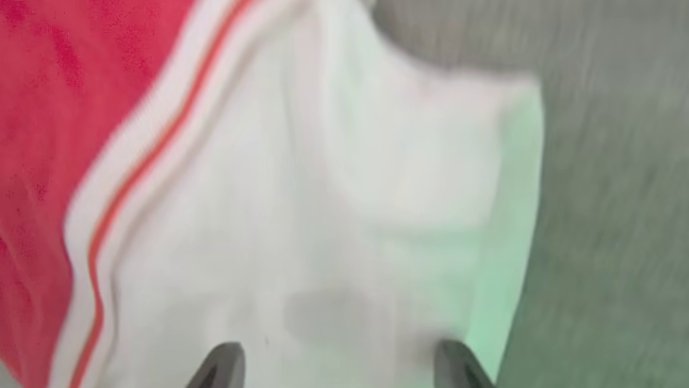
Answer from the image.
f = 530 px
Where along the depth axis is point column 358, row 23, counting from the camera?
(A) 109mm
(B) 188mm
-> (A)
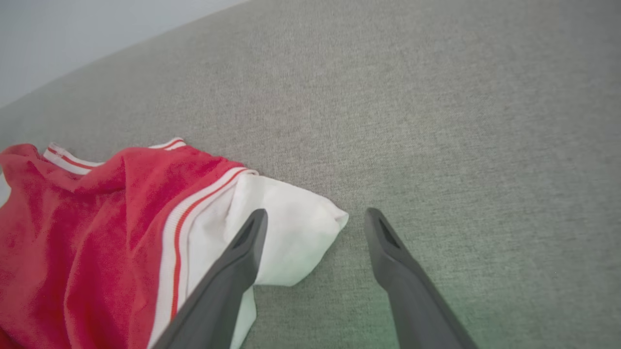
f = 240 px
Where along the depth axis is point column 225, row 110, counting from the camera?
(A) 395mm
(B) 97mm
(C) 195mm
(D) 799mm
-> (C)
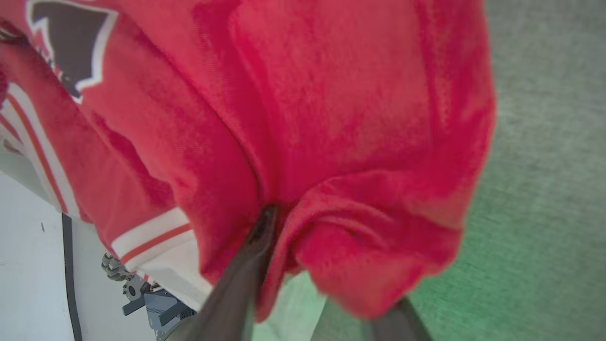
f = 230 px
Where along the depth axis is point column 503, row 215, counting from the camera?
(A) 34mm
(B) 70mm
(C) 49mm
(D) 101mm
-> (B)
